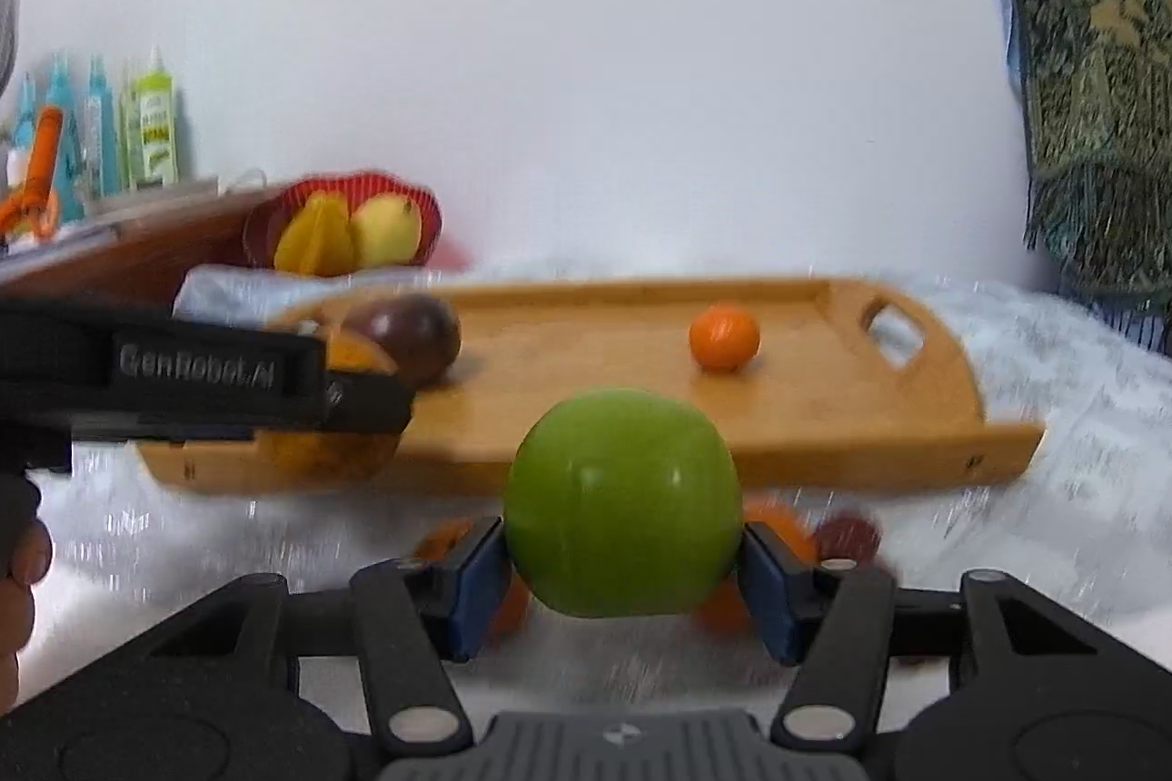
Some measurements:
In this picture, the dark red fruit at 847,536 is positioned, with respect to the dark purple fruit at 412,327, to the right.
In this photo, the way the dark red fruit at 847,536 must go, left or right, to reach the green fruit at 624,508 is left.
Sliding the green fruit at 624,508 over to the red bowl at 271,216 would move it in the image in this vertical direction: up.
toward the dark purple fruit at 412,327, the camera-relative depth direction for the green fruit at 624,508: farther
The vertical direction in the picture that takes the dark red fruit at 847,536 to the red bowl at 271,216 is up.
In terms of distance from the viewer, the red bowl at 271,216 is, compared with the dark red fruit at 847,536, farther.
In image terms, the vertical direction the dark purple fruit at 412,327 must move to reach the dark red fruit at 847,536 is down.
